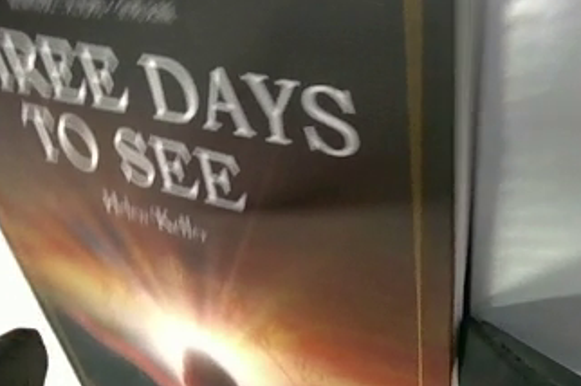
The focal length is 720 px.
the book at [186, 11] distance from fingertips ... 6.7cm
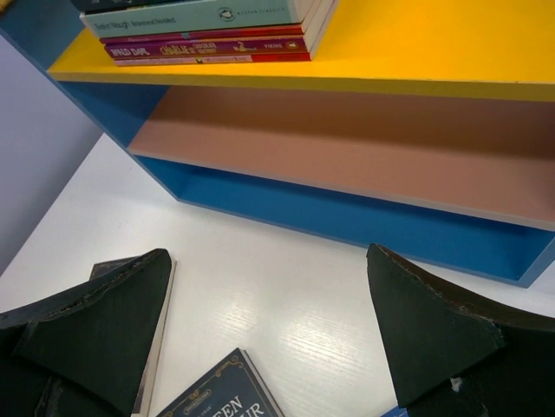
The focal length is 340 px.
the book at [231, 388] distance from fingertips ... 30.2cm
